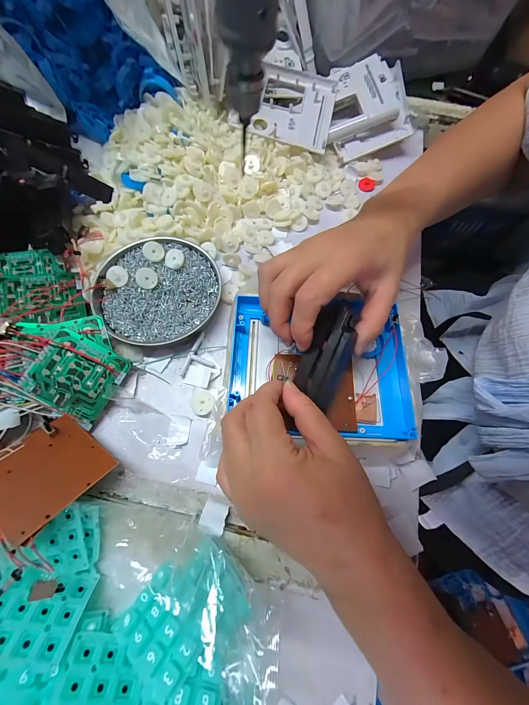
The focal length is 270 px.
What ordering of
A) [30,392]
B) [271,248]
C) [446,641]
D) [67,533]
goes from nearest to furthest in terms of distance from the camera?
[446,641], [67,533], [30,392], [271,248]

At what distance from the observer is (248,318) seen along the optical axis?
0.885 ft

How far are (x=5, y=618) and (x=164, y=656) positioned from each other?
0.339 feet

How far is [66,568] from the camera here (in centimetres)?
19.7

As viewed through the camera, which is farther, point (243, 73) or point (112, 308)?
point (112, 308)

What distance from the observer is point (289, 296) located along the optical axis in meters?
0.201

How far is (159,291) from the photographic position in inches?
12.19

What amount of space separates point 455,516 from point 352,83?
1.969ft

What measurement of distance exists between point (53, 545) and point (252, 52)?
0.352m

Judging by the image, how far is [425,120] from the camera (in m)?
0.430

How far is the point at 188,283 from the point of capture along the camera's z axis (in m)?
0.309

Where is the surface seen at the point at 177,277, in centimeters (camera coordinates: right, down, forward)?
(-10.2, -8.8, 31.1)

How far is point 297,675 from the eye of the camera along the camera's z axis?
193 mm

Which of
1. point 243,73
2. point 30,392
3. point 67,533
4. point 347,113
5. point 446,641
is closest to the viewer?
point 446,641

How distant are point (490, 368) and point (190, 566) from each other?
30.6 cm

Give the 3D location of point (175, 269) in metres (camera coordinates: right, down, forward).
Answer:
(-0.104, -0.097, 0.309)

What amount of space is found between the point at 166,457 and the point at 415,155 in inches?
21.90

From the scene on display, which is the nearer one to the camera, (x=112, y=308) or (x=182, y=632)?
(x=182, y=632)

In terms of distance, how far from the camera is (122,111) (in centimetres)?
38.3

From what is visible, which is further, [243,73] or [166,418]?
[166,418]

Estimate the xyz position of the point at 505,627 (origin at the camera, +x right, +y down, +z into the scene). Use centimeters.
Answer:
(43.4, 49.5, 47.8)

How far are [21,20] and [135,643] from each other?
2.219 feet

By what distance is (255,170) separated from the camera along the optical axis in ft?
1.189
